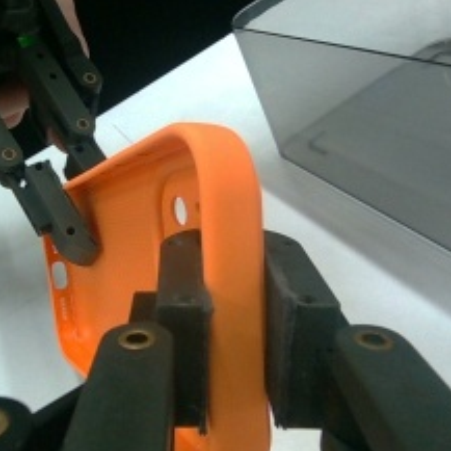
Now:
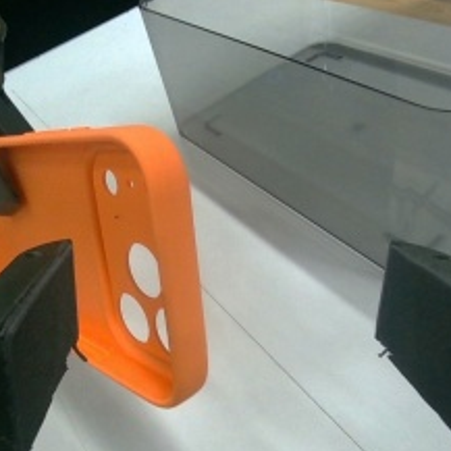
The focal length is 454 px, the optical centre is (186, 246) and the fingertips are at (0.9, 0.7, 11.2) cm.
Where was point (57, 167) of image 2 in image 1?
[128, 199]
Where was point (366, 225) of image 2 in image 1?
out of view
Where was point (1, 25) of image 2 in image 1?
[97, 78]
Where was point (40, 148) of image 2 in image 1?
[113, 178]
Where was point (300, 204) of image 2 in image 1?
[424, 226]
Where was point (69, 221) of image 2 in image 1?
[141, 264]
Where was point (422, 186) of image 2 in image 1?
out of view
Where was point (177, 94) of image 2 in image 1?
[277, 113]
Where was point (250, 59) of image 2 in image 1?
[357, 67]
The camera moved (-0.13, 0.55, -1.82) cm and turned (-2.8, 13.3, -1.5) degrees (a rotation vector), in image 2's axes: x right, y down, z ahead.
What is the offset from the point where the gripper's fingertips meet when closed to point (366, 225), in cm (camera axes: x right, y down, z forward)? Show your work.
Same point in image 1: out of view, so can't triangulate
Depth by eye ≈ 22.0 cm
Right of the camera = (x - centre x) × depth / focal length = (366 - 186) × 22.0 / 454 = 8.7 cm
Down from the camera = (y - centre y) × depth / focal length = (225 - 246) × 22.0 / 454 = -1.0 cm
Offset = (right, down, depth) - fingertips = (8.7, -1.0, 22.0) - (0.9, 0.7, 11.2) = (7.8, -1.7, 10.8) cm
Between the fingers? no
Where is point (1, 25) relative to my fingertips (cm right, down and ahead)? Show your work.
Same point in image 1: (97, 78)
Lens distortion: too large to triangulate
Depth by eye ≈ 18.9 cm
Right of the camera = (x - centre x) × depth / focal length = (1 - 186) × 18.9 / 454 = -7.7 cm
Down from the camera = (y - centre y) × depth / focal length = (25 - 246) × 18.9 / 454 = -9.2 cm
Offset = (right, down, depth) - fingertips = (-7.7, -9.2, 18.9) - (0.9, 0.7, 11.2) = (-8.6, -9.9, 7.7) cm
Between the fingers? no
